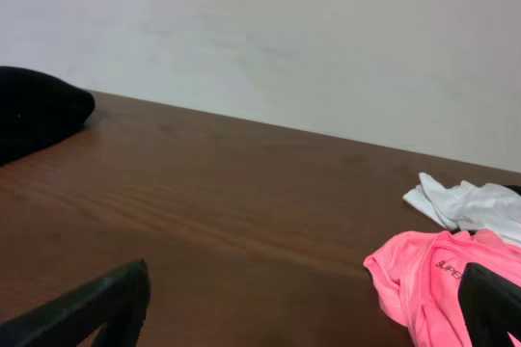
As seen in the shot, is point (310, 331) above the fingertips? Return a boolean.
false
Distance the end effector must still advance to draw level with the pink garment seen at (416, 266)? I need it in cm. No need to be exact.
16 cm
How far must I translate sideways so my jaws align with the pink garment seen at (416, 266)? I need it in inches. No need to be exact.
4 in right
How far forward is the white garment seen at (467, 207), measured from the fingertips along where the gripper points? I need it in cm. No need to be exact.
29 cm
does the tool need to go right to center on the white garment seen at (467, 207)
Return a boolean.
true
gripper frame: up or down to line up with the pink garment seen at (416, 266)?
down
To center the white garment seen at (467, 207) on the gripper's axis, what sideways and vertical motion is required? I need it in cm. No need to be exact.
22 cm right, then 15 cm down
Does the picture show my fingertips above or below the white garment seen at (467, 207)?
below
